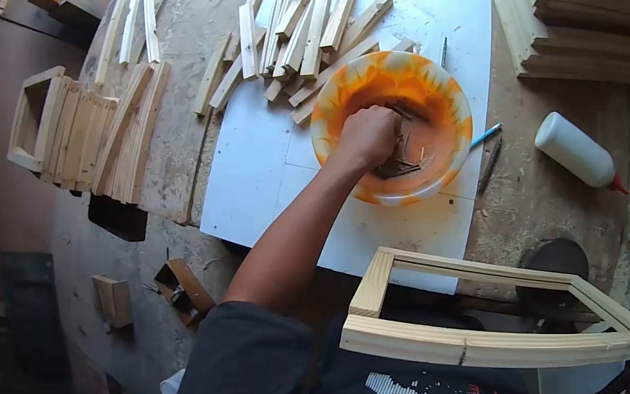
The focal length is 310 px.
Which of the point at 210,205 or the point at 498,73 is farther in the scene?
the point at 210,205

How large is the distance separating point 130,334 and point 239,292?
203.3 cm

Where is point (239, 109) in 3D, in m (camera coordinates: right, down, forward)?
(-0.151, -0.170, 0.583)

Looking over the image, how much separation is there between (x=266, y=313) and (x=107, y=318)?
6.489ft

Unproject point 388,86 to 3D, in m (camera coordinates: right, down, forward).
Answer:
(0.122, -0.188, 0.494)

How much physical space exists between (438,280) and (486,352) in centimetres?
27.8

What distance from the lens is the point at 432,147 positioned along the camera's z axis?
1.571ft

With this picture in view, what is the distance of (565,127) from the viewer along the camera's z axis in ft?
1.158

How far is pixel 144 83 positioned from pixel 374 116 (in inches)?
21.73

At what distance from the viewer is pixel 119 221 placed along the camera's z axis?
0.754 meters

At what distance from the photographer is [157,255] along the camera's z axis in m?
1.555

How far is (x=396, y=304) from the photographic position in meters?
0.784

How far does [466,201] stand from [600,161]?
244mm

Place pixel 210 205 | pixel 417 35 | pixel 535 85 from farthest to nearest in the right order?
pixel 210 205 > pixel 417 35 > pixel 535 85

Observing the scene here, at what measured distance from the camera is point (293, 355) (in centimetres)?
24.8

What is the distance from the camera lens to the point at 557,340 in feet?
0.590

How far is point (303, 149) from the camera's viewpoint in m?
0.548

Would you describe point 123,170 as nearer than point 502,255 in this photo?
No

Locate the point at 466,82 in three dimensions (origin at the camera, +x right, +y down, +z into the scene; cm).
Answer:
(25.9, -19.9, 46.8)

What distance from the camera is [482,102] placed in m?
0.460

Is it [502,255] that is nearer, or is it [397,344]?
[397,344]

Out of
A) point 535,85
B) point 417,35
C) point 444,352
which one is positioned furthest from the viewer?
point 417,35

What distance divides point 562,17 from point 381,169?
1.383 feet
